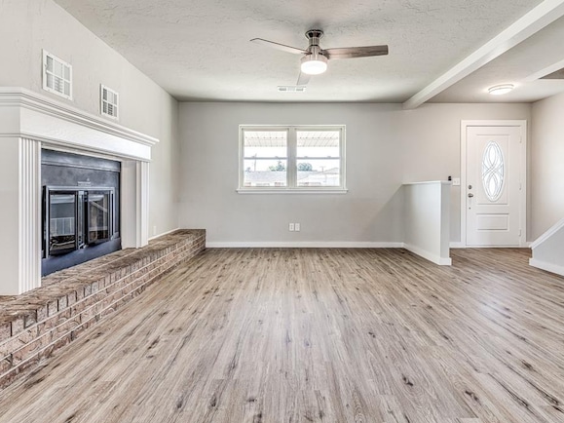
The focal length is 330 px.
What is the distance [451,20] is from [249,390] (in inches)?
128

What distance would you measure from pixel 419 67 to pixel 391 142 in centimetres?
180

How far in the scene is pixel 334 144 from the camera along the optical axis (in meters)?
5.70

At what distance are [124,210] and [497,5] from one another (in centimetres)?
407

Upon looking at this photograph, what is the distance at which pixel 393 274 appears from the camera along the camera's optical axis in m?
3.82

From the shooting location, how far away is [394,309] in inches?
105

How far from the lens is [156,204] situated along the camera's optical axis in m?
4.69

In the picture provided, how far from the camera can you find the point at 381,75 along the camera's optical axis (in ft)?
13.7

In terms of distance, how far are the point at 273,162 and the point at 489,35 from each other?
11.6 ft

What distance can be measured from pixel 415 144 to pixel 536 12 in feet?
10.1

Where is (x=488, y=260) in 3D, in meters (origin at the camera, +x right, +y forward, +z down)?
(2.93, 4.53, 0.70)

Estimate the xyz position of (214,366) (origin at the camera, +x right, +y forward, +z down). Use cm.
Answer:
(-37, 183, 85)

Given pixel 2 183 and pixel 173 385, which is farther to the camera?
pixel 2 183

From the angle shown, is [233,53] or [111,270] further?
[233,53]

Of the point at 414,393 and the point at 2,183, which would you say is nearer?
the point at 414,393

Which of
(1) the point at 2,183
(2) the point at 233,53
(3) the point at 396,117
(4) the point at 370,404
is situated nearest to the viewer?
(4) the point at 370,404

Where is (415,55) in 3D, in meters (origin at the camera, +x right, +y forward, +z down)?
(1.49, 3.52, -1.74)

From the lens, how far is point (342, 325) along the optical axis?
93.5 inches

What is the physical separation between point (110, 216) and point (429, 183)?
4.08m

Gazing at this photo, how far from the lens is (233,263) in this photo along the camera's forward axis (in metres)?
4.44

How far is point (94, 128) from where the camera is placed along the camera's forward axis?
280 centimetres

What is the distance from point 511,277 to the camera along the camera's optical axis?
3650 millimetres

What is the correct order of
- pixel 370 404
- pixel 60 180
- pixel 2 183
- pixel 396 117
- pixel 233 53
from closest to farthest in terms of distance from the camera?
1. pixel 370 404
2. pixel 2 183
3. pixel 60 180
4. pixel 233 53
5. pixel 396 117
